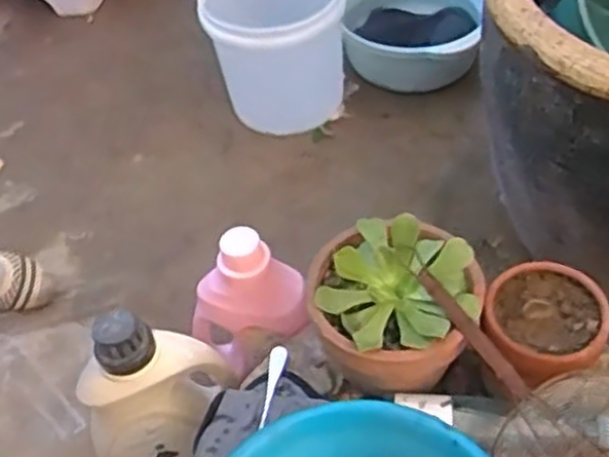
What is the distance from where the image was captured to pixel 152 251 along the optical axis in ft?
4.28

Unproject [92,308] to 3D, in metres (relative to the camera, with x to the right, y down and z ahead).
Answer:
(-0.340, 0.129, 1.287)

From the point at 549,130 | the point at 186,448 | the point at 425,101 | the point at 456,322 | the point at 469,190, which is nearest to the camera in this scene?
the point at 456,322

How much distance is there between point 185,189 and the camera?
141.1cm

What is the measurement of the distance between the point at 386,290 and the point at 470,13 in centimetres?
95.2

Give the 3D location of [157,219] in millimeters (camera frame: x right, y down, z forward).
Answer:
(-250, -16, 1355)

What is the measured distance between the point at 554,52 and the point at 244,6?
66.7 cm

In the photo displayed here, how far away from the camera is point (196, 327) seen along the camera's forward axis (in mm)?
978

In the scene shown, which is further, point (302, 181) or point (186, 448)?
point (302, 181)

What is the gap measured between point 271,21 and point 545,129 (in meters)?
0.57

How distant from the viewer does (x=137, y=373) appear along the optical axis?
0.86m

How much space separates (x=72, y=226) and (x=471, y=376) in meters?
0.81

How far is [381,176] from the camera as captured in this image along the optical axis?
140.7 centimetres

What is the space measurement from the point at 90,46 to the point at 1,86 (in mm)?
202

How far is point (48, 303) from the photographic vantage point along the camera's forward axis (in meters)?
1.28

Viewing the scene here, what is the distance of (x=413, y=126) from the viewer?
1.46 m

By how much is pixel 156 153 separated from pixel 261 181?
210 mm

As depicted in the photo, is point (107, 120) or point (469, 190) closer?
point (469, 190)

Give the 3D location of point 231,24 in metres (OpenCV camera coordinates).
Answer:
(-0.121, -0.340, 1.302)

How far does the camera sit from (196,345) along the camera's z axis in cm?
91.9

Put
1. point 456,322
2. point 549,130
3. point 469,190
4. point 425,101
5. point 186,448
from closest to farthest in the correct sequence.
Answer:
point 456,322
point 549,130
point 186,448
point 469,190
point 425,101

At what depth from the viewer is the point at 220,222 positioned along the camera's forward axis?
4.427 feet

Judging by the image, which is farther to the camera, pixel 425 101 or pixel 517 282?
pixel 425 101
